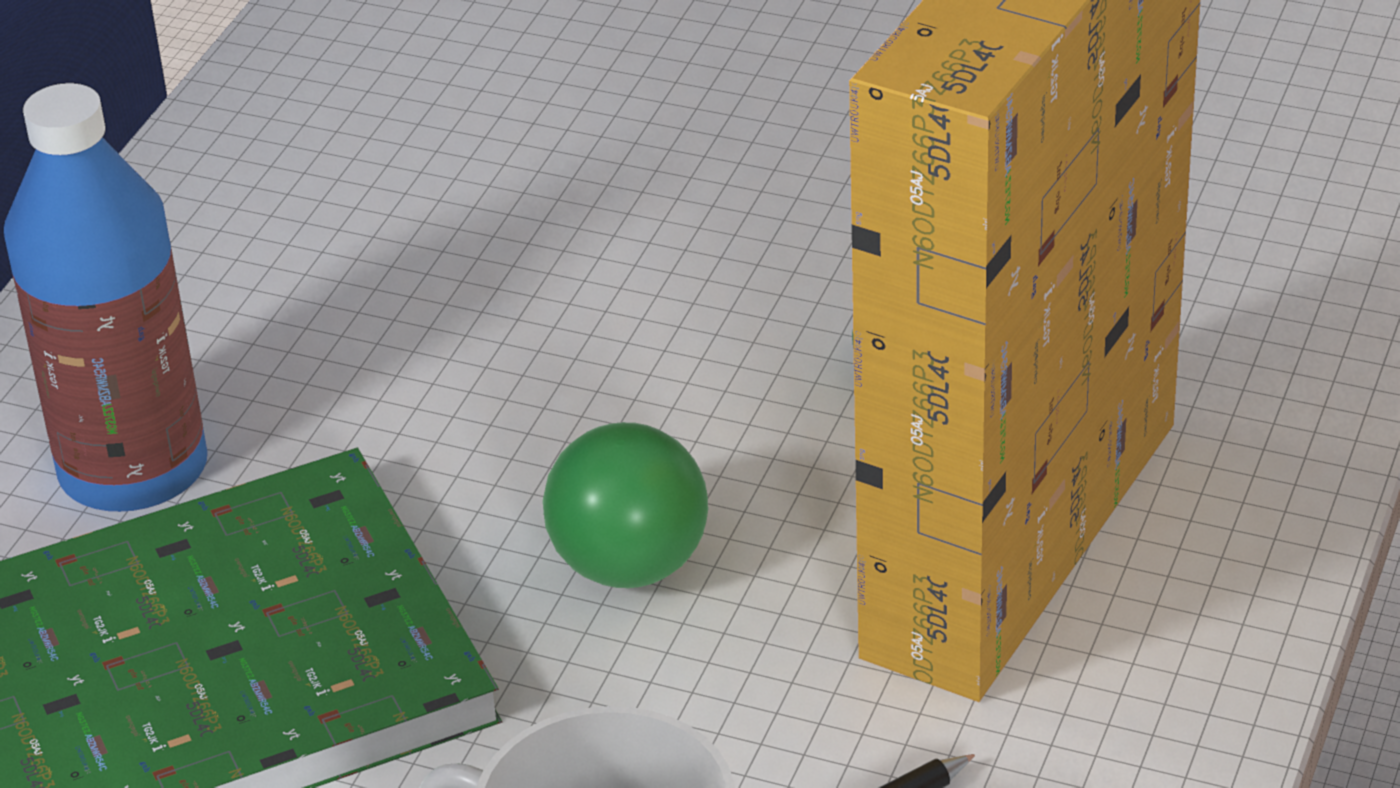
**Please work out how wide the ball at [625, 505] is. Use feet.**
0.2 ft

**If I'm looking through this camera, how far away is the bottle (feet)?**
4.5 ft

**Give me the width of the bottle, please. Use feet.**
0.2 ft

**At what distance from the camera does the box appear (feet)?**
4.0 ft

